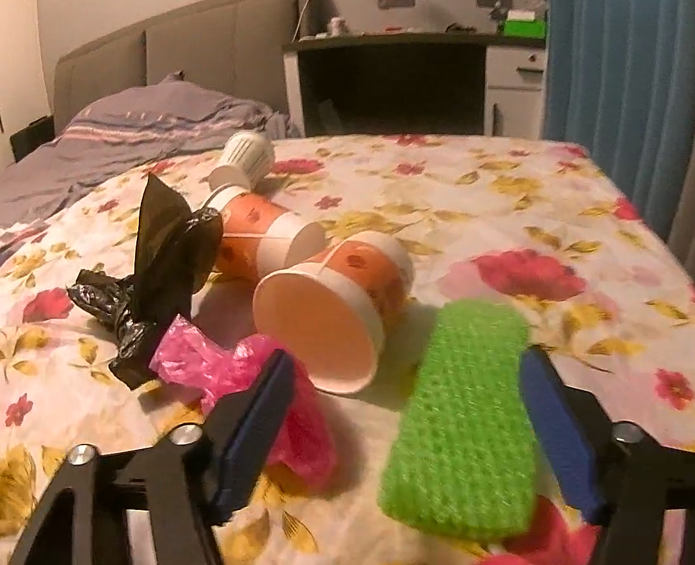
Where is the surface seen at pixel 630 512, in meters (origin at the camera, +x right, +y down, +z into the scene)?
(0.045, 0.040, 0.045)

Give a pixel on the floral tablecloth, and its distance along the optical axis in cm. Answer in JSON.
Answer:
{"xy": [535, 222], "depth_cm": 33.8}

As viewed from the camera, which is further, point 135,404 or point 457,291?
point 457,291

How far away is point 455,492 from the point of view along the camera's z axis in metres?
0.13

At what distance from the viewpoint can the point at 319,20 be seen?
1582 millimetres

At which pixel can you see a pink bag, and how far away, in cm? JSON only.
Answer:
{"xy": [309, 430], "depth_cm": 16.1}

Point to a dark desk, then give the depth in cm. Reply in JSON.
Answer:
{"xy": [395, 82], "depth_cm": 142.5}

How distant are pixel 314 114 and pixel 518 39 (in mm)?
835

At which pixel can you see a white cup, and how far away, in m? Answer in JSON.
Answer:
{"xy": [244, 153], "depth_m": 0.427}

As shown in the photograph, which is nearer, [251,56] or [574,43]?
[574,43]

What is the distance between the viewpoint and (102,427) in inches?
7.79

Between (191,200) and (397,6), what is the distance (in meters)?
1.66

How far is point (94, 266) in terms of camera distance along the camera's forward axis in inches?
14.19

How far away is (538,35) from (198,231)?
1621mm

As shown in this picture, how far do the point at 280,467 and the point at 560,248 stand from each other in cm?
27.2

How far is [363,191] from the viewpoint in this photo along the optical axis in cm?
42.7

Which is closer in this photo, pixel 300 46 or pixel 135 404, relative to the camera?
pixel 135 404

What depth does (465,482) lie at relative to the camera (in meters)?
0.14

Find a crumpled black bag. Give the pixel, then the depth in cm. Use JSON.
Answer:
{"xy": [164, 261], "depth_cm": 22.9}

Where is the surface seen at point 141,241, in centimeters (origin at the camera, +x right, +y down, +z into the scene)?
(-12.5, -2.2, 21.4)

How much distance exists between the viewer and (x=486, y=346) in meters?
0.19

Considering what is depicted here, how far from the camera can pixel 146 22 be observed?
1672 mm
